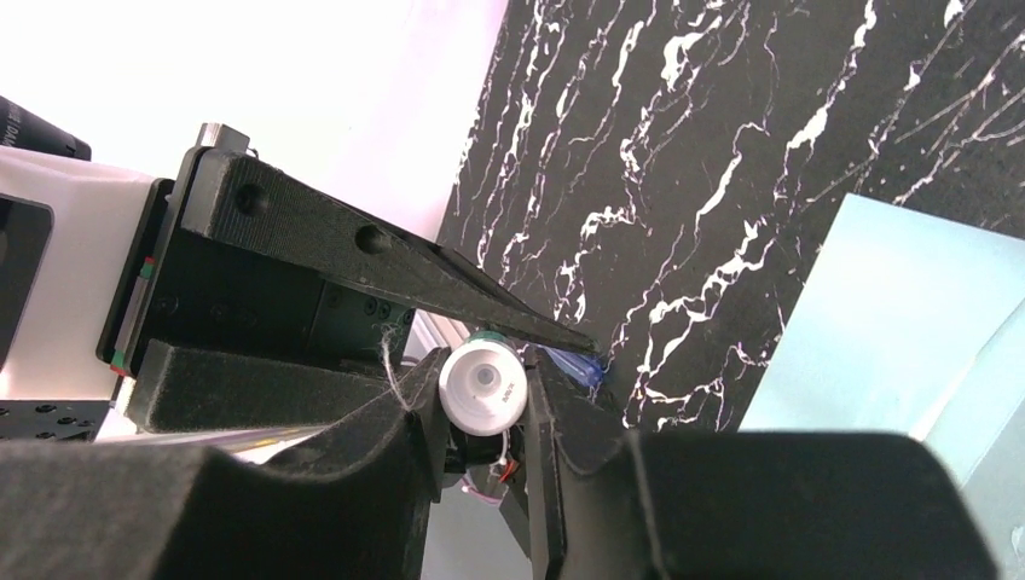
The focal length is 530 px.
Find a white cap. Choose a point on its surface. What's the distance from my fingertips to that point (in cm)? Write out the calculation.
Where the fingertips would meet: pixel (485, 357), depth ≈ 14.9 cm
White cap: pixel (481, 383), depth ≈ 11.9 cm
Forward = object depth − fingertip depth = 11.9 − 14.9 = -3.0 cm
Right of the fingertips ≈ 0.1 cm
Down from the fingertips ≈ 0.2 cm
Distance = √(forward² + right² + down²) = √((-3.0)² + 0.1² + 0.2²) = 3.0 cm
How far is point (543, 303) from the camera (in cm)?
52.5
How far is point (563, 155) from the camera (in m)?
0.497
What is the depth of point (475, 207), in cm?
62.9
